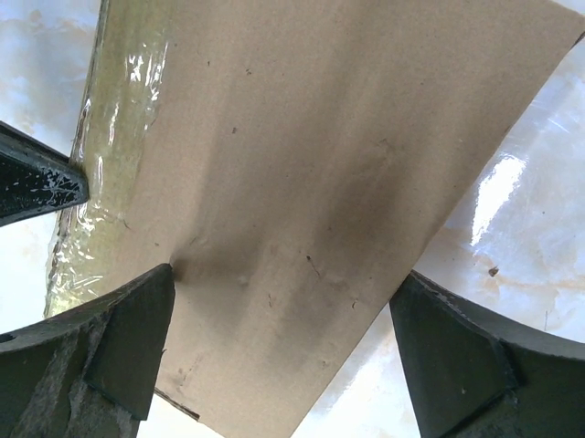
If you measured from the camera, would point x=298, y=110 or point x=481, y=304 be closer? point x=298, y=110
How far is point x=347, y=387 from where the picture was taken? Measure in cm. 18.1
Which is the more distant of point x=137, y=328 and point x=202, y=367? point x=202, y=367
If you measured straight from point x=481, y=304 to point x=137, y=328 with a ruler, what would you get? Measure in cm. 13.2
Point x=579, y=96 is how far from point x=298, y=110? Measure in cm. 9.3
